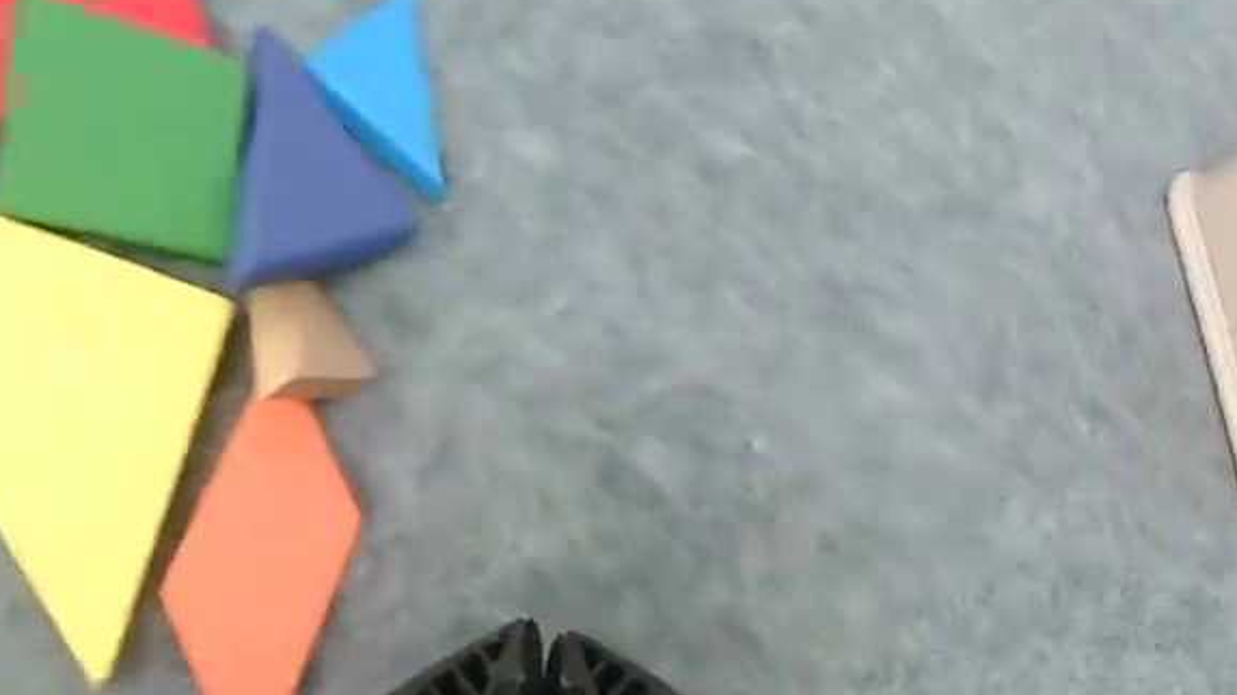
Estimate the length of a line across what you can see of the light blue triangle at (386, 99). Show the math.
True size ≈ 2.0 cm
Edges: (337, 109), (432, 91)
Size in pixels = √((432 − 337)² + (109 − 91)²) = 97 px
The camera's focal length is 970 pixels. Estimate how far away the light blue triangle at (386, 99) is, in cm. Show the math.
Distance from the camera = focal length × true size / size in pixels = 970 × 2.0 / 97 = 20.0 cm
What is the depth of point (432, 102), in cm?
21.1
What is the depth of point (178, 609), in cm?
15.7
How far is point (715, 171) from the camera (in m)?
0.24
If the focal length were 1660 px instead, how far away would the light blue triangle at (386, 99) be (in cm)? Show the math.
Distance from the camera = focal length × true size / size in pixels = 1660 × 2.0 / 97 = 34.2 cm
